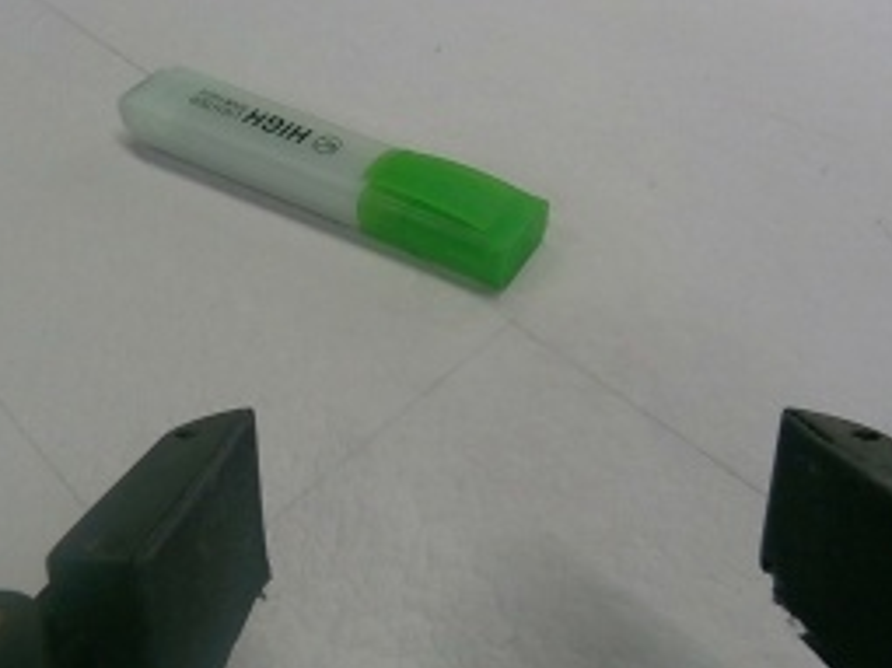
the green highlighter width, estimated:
22 mm
